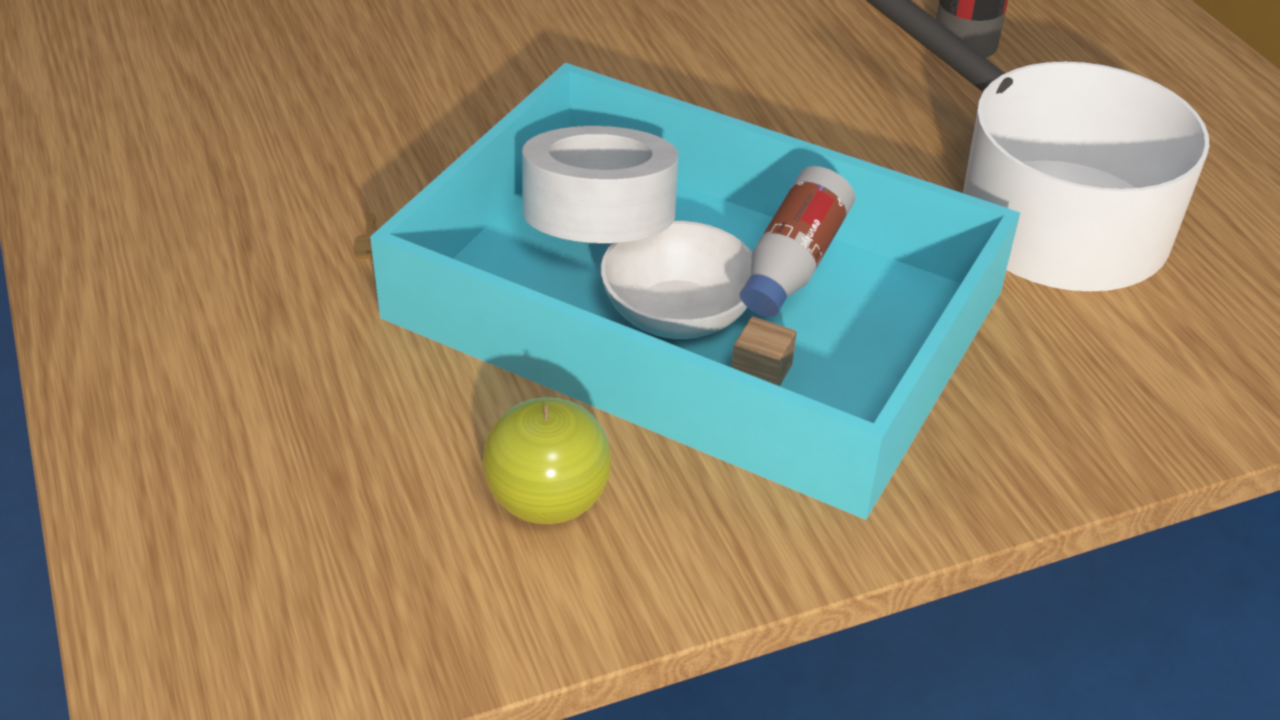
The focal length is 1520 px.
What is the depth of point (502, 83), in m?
1.327
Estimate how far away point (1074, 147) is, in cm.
124.6
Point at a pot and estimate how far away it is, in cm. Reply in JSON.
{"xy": [1078, 146], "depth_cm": 124.5}
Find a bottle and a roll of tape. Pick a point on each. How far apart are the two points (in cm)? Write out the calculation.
Bottle: at (796, 239), depth ≈ 104.4 cm
Roll of tape: at (599, 193), depth ≈ 106.4 cm
Difference in the image plane ≈ 14.0 cm
Depth difference = 106.4 - 104.4 = 2.0 cm
Total distance = sqrt(difference in the image plane^2 + depth difference^2) = sqrt(14.0^2 + 2.0^2) = 14.1 cm
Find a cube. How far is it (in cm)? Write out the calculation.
Location: (764, 350)
Opposite edges: (737, 339), (792, 360)
Size in pixels = sqrt((792 - 737)^2 + (360 - 339)^2) = 59 px
True size ≈ 4.0 cm
Depth = focal length * true size / size in pixels = 1520 * 4.0 / 59 = 103.1 cm
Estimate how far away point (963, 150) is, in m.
1.272
